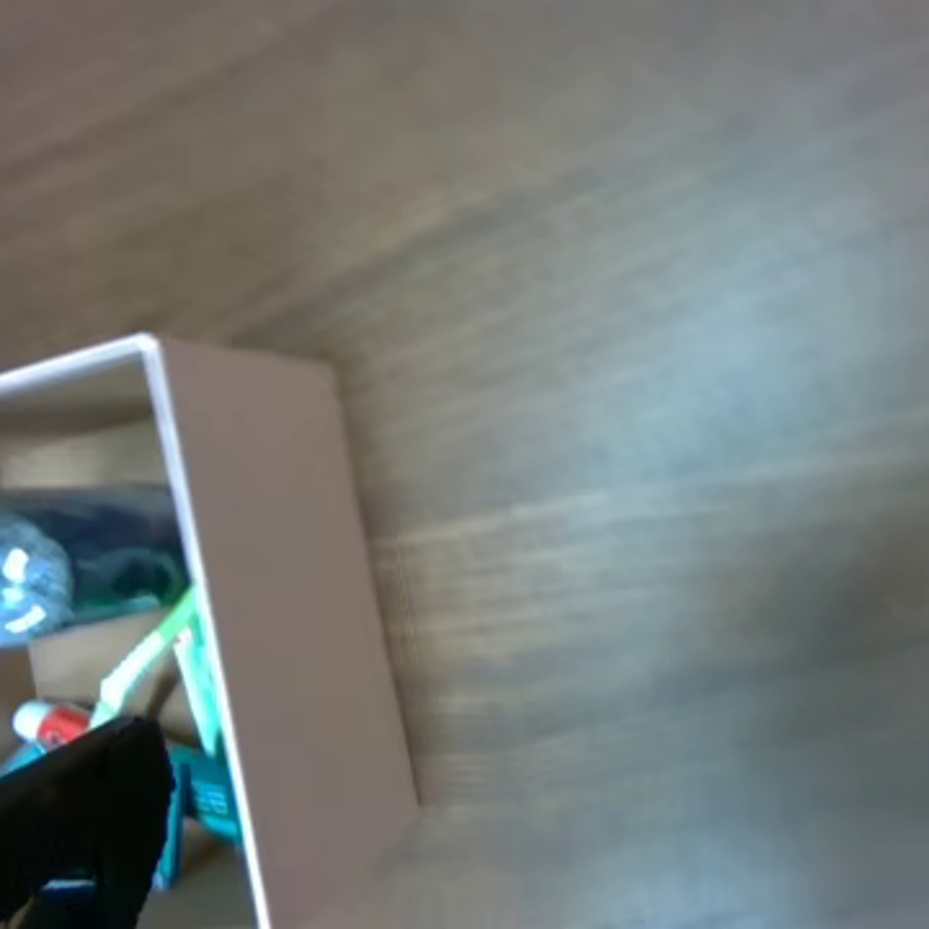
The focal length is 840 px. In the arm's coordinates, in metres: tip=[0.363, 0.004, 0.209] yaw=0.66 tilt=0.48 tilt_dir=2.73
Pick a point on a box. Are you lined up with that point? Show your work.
Box: pixel (197, 416)
Where the gripper would land: (701, 549)
Error right in the image: about -0.148 m
Error up in the image: about 0.045 m
Image right, in the arm's axes = (cos(yaw), sin(yaw)) = (cos(0.66), sin(0.66)) = (0.790, 0.613)
Image up, in the arm's axes = (-sin(yaw), cos(yaw)) = (-0.613, 0.790)
Move = error right * image right + error up * image up = -0.148 * (0.790, 0.613) + 0.045 * (-0.613, 0.790) = (-0.145, -0.055) m
Goal = tip + move = (0.363, 0.004) + (-0.145, -0.055) = (0.218, -0.051) m
Length of the move = sqrt((-0.145)^2 + (-0.055)^2) = 0.155 m
Lined up (within 0.02 m)? 0.155 >= 0.02, so no
